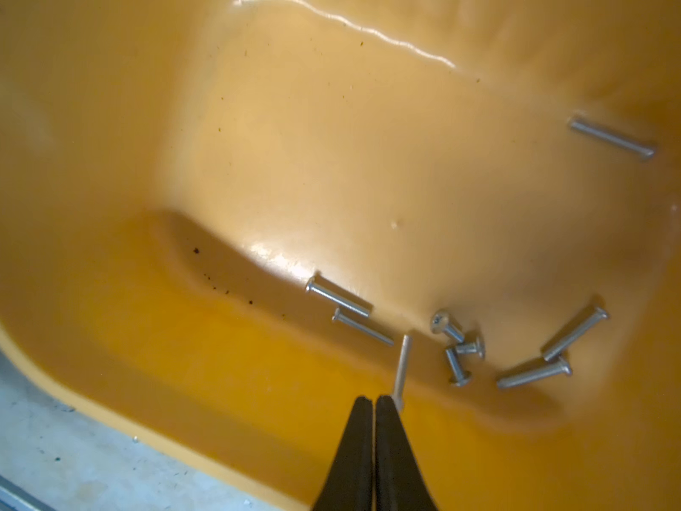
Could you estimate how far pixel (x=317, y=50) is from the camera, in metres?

0.123 m.

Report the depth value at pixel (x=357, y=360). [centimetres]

14.4 cm.

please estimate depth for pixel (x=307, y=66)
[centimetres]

12.5 cm.

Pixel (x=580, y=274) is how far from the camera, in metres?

0.118 m.

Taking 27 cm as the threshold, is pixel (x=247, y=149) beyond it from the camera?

No.

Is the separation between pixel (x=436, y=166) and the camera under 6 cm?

No.

